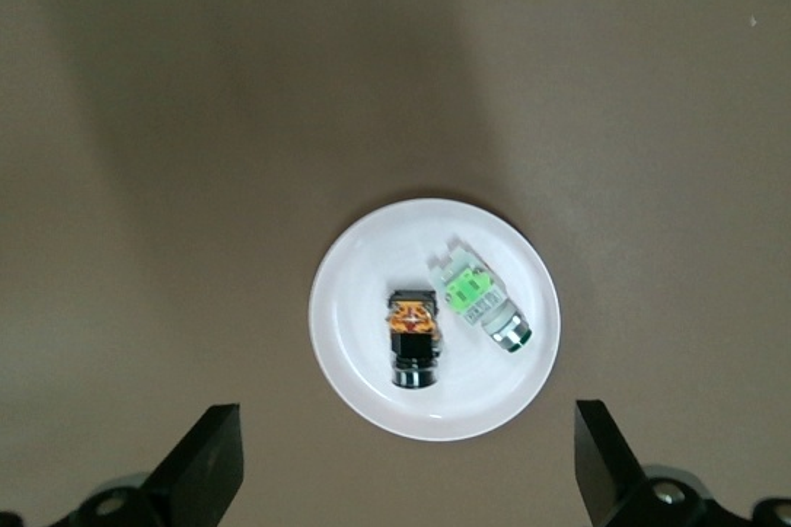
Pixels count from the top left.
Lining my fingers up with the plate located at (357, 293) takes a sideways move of 5.3 centimeters to the left.
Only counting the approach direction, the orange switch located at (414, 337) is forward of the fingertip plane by 23.4 centimeters.
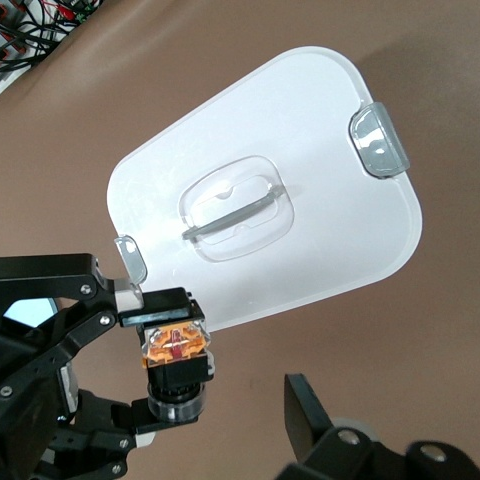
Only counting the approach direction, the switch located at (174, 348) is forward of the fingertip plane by 9.3 centimeters.
